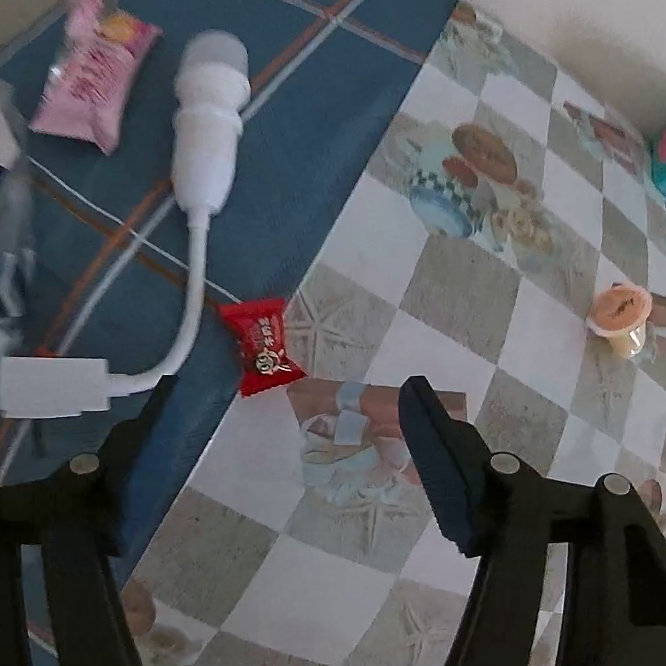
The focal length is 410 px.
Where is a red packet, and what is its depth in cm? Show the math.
Location: (256, 324)
Opposite edges: (249, 302), (274, 386)
Size in the image = sqrt((274 - 249)^2 + (386 - 302)^2) = 88 px
Physical size ≈ 3.9 cm
Depth = focal length * physical size / size in the image = 410 * 3.9 / 88 = 18.2 cm
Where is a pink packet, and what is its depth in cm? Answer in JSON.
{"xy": [89, 85], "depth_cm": 18.2}
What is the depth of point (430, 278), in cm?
21.1
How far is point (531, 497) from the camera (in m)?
0.060
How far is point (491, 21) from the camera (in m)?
0.307
